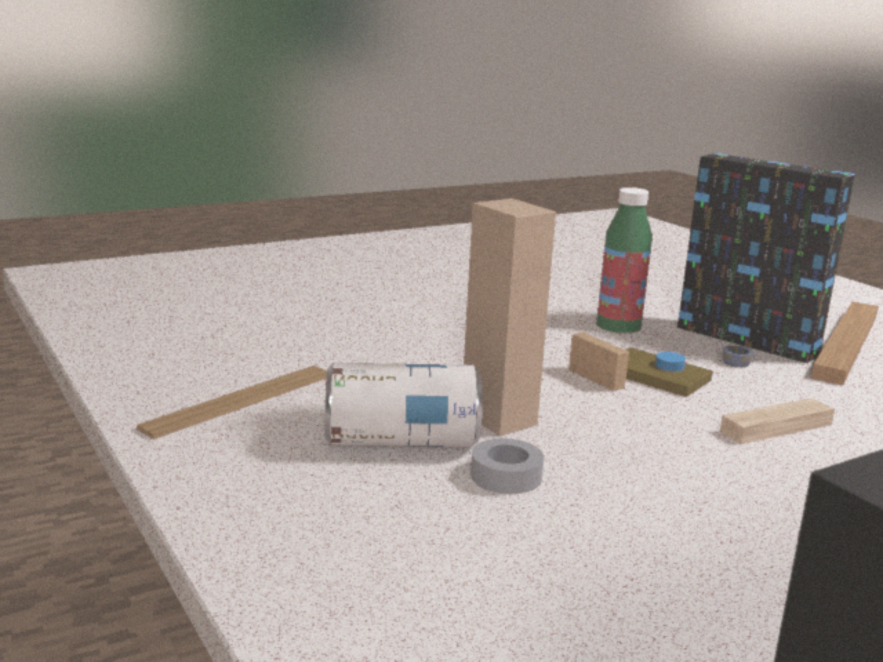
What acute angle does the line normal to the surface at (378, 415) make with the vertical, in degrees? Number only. 82
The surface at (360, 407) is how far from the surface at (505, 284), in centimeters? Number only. 15
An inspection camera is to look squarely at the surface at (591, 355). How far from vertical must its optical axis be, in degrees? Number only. 90
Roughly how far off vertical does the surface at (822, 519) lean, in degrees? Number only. 0
